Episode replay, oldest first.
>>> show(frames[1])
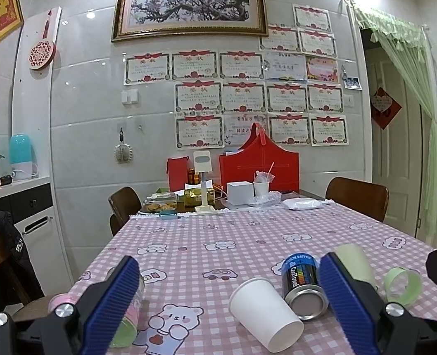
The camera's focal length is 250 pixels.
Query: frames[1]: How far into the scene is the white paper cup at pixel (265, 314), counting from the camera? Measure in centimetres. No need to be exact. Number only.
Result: 27
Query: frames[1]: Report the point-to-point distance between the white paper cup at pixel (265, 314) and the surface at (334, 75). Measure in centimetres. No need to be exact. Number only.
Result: 165
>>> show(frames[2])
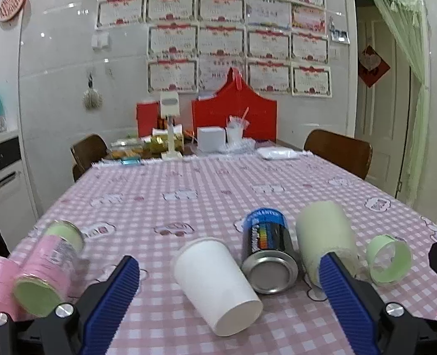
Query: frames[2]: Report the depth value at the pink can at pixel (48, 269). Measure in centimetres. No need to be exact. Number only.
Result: 22
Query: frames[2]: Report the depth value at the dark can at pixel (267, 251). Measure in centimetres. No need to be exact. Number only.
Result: 26
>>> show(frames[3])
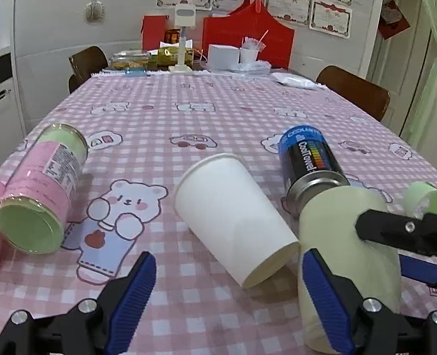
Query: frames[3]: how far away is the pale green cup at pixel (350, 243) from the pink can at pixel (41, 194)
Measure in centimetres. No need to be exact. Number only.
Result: 22
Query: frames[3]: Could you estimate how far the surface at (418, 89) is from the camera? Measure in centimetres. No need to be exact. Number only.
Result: 162
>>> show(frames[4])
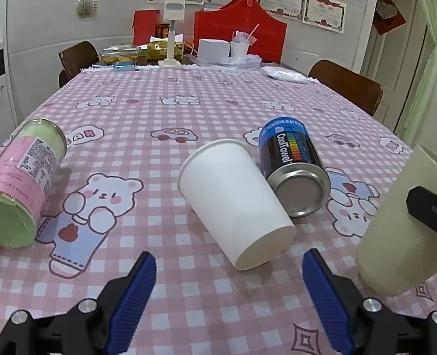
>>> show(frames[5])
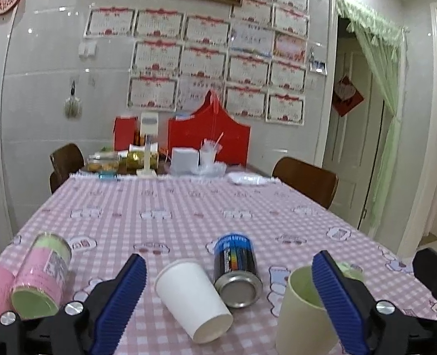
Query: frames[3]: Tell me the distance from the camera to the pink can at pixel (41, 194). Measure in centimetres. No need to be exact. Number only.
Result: 16
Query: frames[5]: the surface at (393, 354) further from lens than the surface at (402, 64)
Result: No
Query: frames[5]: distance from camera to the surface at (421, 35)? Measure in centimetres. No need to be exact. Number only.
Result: 148
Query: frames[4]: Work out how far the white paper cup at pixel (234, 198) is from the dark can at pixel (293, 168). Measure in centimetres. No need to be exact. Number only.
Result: 7
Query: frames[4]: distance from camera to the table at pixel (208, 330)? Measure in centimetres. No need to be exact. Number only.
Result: 15
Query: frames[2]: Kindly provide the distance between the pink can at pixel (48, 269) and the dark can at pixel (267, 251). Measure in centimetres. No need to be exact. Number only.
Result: 24
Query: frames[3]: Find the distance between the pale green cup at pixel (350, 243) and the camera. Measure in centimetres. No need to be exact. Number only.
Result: 14
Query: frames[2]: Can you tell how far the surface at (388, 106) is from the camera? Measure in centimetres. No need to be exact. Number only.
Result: 190
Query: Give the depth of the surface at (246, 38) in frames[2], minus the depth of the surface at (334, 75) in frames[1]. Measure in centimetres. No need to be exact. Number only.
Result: -21
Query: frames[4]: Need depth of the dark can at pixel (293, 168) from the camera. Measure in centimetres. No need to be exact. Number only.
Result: 21
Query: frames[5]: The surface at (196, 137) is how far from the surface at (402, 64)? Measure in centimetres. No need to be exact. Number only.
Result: 200
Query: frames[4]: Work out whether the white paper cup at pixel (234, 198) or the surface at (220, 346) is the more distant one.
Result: white paper cup at pixel (234, 198)
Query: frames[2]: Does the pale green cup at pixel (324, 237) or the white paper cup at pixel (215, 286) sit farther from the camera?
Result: pale green cup
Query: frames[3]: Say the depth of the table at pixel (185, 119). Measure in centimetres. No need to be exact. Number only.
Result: 44
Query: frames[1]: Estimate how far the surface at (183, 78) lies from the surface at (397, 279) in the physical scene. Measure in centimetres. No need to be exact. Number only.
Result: 141
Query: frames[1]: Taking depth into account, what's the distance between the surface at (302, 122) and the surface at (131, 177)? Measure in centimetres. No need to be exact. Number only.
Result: 108
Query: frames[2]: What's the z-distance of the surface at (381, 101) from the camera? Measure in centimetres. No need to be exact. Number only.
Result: 194
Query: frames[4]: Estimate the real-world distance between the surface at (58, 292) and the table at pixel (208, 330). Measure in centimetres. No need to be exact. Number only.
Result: 12
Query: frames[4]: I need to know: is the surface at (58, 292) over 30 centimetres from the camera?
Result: No
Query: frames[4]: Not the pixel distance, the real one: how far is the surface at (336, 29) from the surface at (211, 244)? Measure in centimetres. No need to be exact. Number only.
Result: 154
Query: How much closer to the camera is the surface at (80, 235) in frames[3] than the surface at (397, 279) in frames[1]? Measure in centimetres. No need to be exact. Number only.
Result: 16
